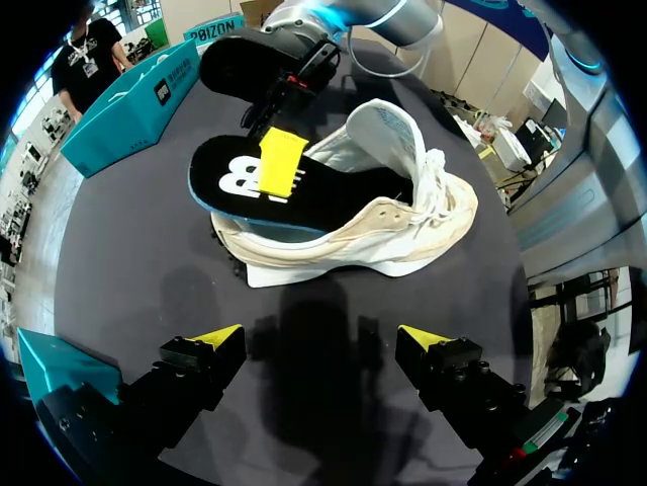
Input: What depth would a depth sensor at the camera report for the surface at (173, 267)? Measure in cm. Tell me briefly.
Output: Maybe 21.8 centimeters.
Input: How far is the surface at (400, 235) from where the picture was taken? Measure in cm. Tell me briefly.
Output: Somewhere near 17.2 centimeters.
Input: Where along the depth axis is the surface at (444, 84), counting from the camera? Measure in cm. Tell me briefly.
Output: Looks like 153.5 centimeters.
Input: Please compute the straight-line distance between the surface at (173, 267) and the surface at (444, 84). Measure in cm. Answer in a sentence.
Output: That's roughly 271.3 centimeters.
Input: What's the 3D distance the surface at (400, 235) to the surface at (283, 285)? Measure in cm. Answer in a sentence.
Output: It comes to 12.7 centimeters.
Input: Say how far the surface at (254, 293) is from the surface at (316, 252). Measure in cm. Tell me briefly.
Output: 10.5 centimeters
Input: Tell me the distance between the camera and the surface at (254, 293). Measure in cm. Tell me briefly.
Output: Roughly 21.5 centimeters.
